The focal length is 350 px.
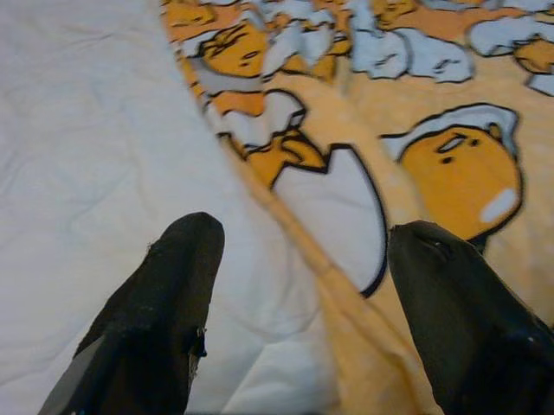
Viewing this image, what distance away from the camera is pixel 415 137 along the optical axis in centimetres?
35.8

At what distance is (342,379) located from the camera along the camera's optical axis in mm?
254

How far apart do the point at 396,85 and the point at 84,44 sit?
0.50m

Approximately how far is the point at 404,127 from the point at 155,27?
474 millimetres

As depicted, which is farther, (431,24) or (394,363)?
(431,24)

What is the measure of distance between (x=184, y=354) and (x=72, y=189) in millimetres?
342

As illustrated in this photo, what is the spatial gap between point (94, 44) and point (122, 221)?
41.1 centimetres

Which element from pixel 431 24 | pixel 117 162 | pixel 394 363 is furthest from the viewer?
pixel 431 24

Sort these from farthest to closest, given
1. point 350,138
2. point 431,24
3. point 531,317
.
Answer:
point 431,24
point 350,138
point 531,317

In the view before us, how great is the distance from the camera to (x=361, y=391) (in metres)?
0.25

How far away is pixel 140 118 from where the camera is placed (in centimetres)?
42.7

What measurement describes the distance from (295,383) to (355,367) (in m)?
0.05

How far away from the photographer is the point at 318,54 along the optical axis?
45.0cm

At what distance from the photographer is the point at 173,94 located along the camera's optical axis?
1.501 feet

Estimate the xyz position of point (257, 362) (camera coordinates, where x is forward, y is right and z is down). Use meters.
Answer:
(0.265, -0.017, 0.114)

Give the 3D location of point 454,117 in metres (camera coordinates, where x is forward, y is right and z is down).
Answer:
(0.379, 0.186, -0.099)

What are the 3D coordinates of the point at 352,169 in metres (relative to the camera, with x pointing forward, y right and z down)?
(0.272, 0.055, -0.030)

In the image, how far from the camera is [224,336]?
267mm

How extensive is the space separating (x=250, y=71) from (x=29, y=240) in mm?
312

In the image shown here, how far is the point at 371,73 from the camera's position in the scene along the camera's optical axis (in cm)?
44.3

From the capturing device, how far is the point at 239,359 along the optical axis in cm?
26.4

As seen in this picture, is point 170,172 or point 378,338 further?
point 170,172

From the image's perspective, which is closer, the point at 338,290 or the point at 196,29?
the point at 338,290
